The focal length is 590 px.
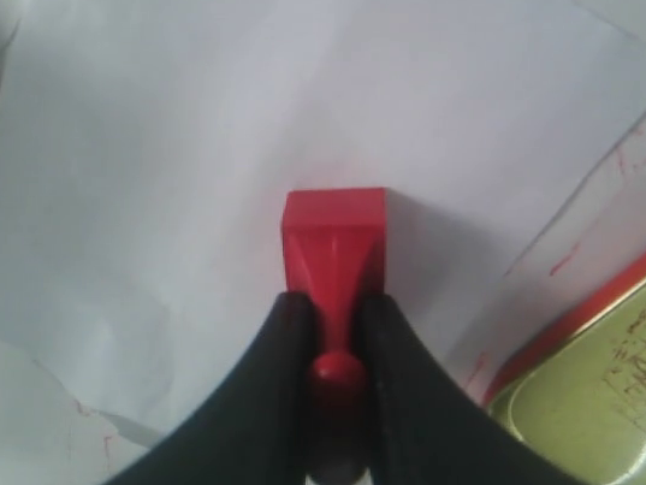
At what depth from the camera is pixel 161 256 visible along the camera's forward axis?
4.92 inches

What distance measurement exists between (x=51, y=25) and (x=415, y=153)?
68 mm

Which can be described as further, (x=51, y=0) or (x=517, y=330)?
(x=517, y=330)

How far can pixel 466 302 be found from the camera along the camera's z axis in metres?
0.126

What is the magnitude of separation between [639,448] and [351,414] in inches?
3.37

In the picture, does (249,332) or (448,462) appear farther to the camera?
(249,332)

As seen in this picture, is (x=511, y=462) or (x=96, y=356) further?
(x=96, y=356)

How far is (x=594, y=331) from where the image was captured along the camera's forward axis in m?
0.127

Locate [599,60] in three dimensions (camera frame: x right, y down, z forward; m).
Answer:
(0.047, -0.031, 0.099)

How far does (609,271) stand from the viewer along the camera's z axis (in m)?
0.119

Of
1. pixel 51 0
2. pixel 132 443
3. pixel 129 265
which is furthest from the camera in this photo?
pixel 132 443

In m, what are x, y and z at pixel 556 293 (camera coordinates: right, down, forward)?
(0.048, 0.010, 0.123)

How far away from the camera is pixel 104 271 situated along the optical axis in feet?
0.416

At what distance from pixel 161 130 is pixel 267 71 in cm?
2.3

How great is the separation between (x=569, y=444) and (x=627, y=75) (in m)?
0.089

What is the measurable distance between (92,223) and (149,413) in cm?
5.2

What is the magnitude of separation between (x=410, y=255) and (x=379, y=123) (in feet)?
0.096

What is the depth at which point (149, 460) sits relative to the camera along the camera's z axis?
71mm

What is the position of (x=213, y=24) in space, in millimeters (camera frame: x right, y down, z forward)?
(-19, -37, 100)

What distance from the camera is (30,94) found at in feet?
0.352

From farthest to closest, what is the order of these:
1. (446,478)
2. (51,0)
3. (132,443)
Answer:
(132,443), (51,0), (446,478)

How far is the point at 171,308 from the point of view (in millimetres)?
131

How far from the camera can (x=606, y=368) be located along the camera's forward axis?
0.133 metres
